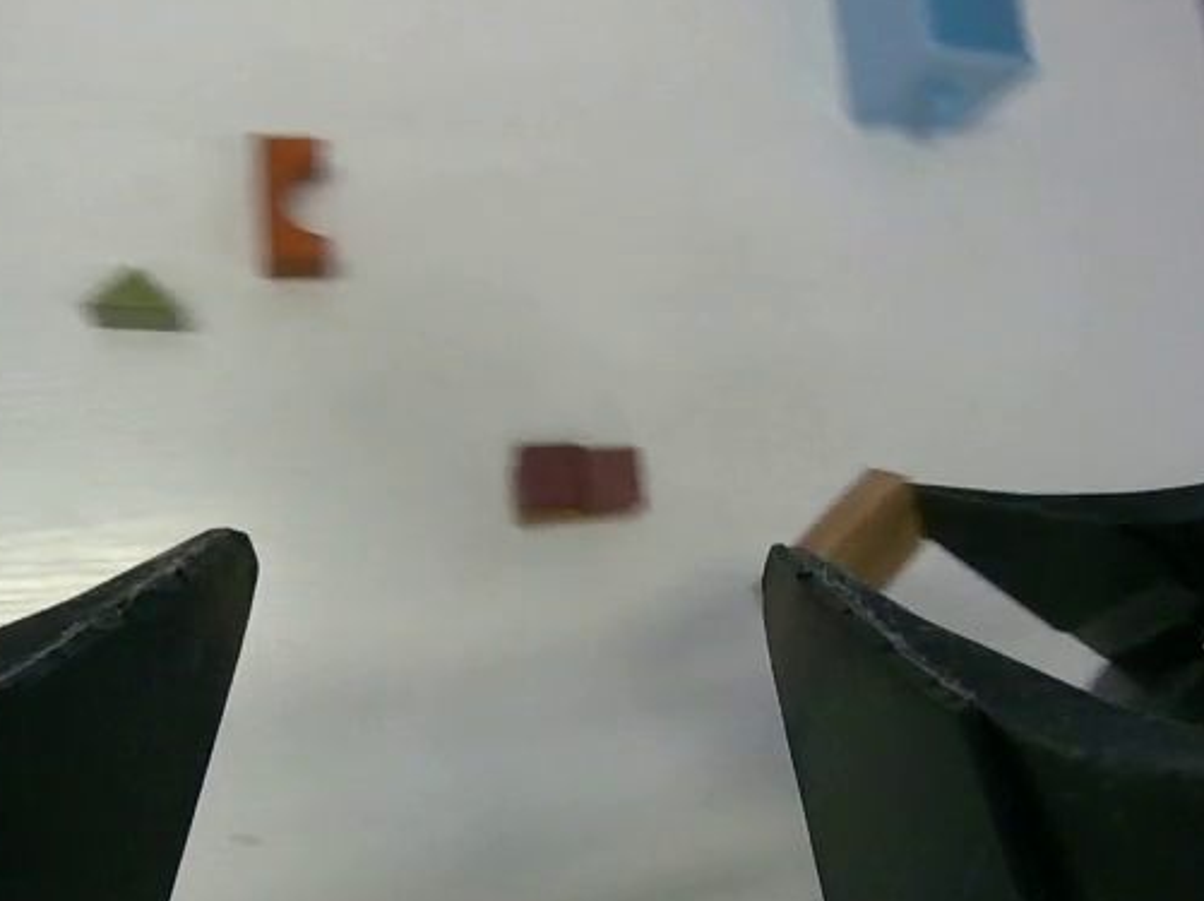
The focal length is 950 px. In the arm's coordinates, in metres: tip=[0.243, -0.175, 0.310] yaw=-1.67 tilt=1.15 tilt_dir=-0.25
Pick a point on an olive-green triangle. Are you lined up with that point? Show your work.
Olive-green triangle: pixel (133, 301)
Going straight down, the gripper lands at: (316, 641)
Offset right in the image ≈ -0.088 m
Offset up in the image ≈ 0.140 m
Image right, in the arm's axes = (cos(yaw), sin(yaw)) = (cos(-1.67), sin(-1.67)) = (-0.099, -0.995)
Image up, in the arm's axes = (-sin(yaw), cos(yaw)) = (0.995, -0.099)
Move = offset right · image right + offset up · image up = -0.088 · (-0.099, -0.995) + 0.140 · (0.995, -0.099) = (0.148, 0.074) m
Goal = tip + move = (0.243, -0.175) + (0.148, 0.074) = (0.391, -0.101) m
Distance to move = √(0.148² + 0.074²) = 0.165 m
Lined up (within 0.02 m)? 0.165 ≥ 0.02, so no
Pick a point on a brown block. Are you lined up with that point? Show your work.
Brown block: pixel (868, 529)
Going straight down, the gripper lands at: (316, 641)
Offset right in the image ≈ 0.146 m
Offset up in the image ≈ 0.029 m
Image right, in the arm's axes = (cos(yaw), sin(yaw)) = (cos(-1.67), sin(-1.67)) = (-0.099, -0.995)
Image up, in the arm's axes = (-sin(yaw), cos(yaw)) = (0.995, -0.099)
Move = offset right · image right + offset up · image up = 0.146 · (-0.099, -0.995) + 0.029 · (0.995, -0.099) = (0.014, -0.148) m
Goal = tip + move = (0.243, -0.175) + (0.014, -0.148) = (0.257, -0.323) m
Distance to move = √(0.014² + (-0.148)²) = 0.149 m
Lined up (within 0.02 m)? 0.149 ≥ 0.02, so no
